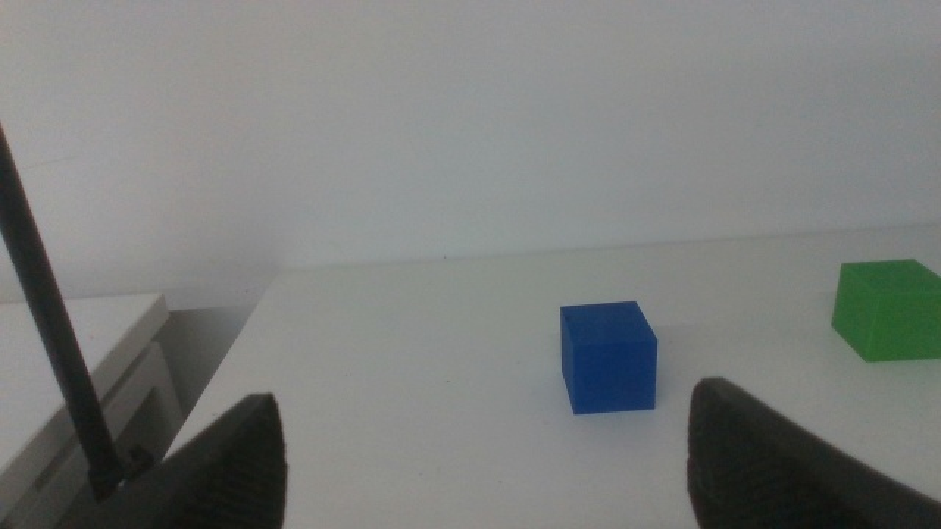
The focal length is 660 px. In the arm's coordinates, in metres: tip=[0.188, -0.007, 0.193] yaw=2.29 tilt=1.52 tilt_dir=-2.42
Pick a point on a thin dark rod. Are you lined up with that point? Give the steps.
Thin dark rod: at (21, 234)
Where the gripper would land if lowered straight down: below the picture
Offset right in the picture ≈ -0.279 m
Offset up in the picture ≈ 0.282 m
Picture right, in the arm's axes = (cos(yaw), sin(yaw)) = (cos(2.29), sin(2.29)) = (-0.659, 0.752)
Picture up, in the arm's axes = (-sin(yaw), cos(yaw)) = (-0.752, -0.659)
Move = offset right * picture right + offset up * picture up = -0.279 * (-0.659, 0.752) + 0.282 * (-0.752, -0.659) = (-0.028, -0.396) m
Goal = tip + move = (0.188, -0.007) + (-0.028, -0.396) = (0.160, -0.403) m
Distance to move = sqrt((-0.028)^2 + (-0.396)^2) = 0.397 m
Lined up (within 0.02 m)? 0.397 >= 0.02, so no
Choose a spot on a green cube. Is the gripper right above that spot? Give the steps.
Green cube: at (887, 309)
Where the gripper would land if lowered straight down: below the picture
Offset right in the picture ≈ 0.259 m
Offset up in the picture ≈ 0.289 m
Picture right, in the arm's axes = (cos(yaw), sin(yaw)) = (cos(2.29), sin(2.29)) = (-0.659, 0.752)
Picture up, in the arm's axes = (-sin(yaw), cos(yaw)) = (-0.752, -0.659)
Move = offset right * picture right + offset up * picture up = 0.259 * (-0.659, 0.752) + 0.289 * (-0.752, -0.659) = (-0.388, 0.004) m
Goal = tip + move = (0.188, -0.007) + (-0.388, 0.004) = (-0.200, -0.003) m
Distance to move = sqrt((-0.388)^2 + 0.004^2) = 0.388 m
Lined up (within 0.02 m)? 0.388 >= 0.02, so no
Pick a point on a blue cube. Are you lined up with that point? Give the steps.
Blue cube: at (609, 338)
Where the gripper would land if lowered straight down: below the picture
Offset right in the picture ≈ 0.073 m
Offset up in the picture ≈ 0.258 m
Picture right, in the arm's axes = (cos(yaw), sin(yaw)) = (cos(2.29), sin(2.29)) = (-0.659, 0.752)
Picture up, in the arm's axes = (-sin(yaw), cos(yaw)) = (-0.752, -0.659)
Move = offset right * picture right + offset up * picture up = 0.073 * (-0.659, 0.752) + 0.258 * (-0.752, -0.659) = (-0.242, -0.115) m
Goal = tip + move = (0.188, -0.007) + (-0.242, -0.115) = (-0.054, -0.122) m
Distance to move = sqrt((-0.242)^2 + (-0.115)^2) = 0.268 m
Lined up (within 0.02 m)? 0.268 >= 0.02, so no
